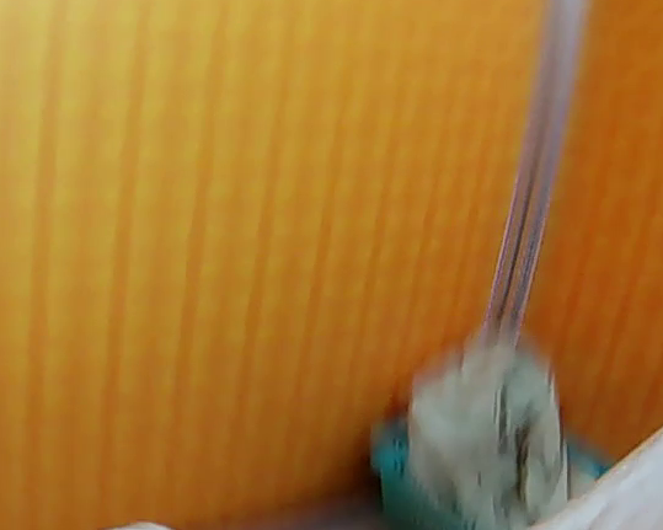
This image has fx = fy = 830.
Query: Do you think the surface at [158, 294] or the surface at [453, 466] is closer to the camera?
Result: The surface at [158, 294].
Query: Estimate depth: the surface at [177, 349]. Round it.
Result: Approx. 31in.
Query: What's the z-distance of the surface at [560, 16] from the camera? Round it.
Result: Approx. 38in.
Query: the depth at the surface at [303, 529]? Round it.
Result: Approx. 36in.
